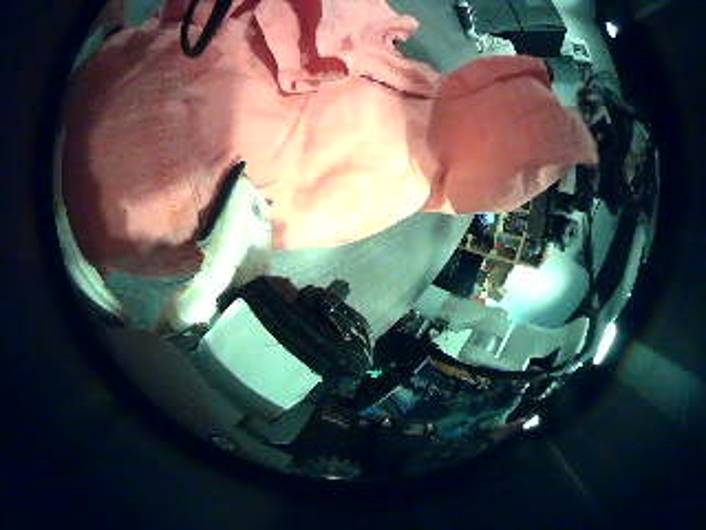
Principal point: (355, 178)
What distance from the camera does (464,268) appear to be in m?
2.034

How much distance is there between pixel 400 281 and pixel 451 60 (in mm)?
462

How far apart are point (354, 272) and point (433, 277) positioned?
0.917 ft

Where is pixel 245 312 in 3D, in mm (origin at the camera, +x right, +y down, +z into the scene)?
(-92, 113, 98)

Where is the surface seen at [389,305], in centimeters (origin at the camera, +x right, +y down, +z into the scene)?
(5.6, 20.9, 23.0)

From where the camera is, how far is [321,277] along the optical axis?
0.144 metres

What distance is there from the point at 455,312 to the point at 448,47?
655 millimetres

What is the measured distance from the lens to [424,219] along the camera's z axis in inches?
10.18

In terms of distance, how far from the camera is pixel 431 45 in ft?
0.769

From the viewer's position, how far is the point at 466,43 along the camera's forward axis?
0.413 m

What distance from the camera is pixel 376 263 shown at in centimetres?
19.2

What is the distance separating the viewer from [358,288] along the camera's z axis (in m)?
0.178

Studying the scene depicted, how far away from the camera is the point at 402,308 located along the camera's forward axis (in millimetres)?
263

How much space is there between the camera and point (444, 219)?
319 millimetres

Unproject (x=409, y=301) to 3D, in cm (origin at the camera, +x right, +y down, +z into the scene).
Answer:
(10.6, 24.4, 27.5)

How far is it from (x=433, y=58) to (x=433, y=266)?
41.6 centimetres
